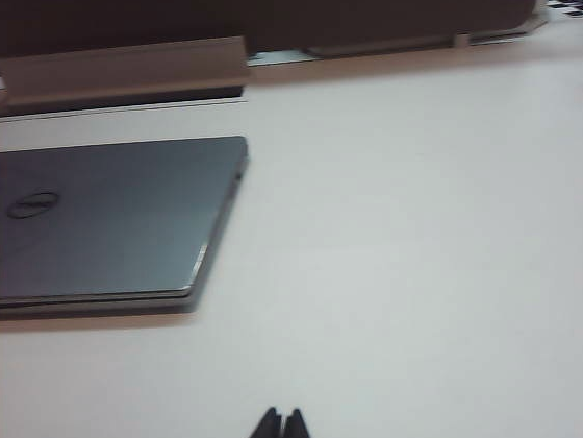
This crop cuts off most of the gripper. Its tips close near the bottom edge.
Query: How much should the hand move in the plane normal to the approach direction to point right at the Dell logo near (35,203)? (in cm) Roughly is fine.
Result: left: 24cm, down: 10cm
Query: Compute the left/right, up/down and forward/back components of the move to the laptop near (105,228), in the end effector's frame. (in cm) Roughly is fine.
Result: left: 16cm, down: 10cm, forward: 24cm
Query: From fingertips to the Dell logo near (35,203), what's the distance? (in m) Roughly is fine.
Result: 0.39m
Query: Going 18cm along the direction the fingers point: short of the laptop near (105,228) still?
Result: yes
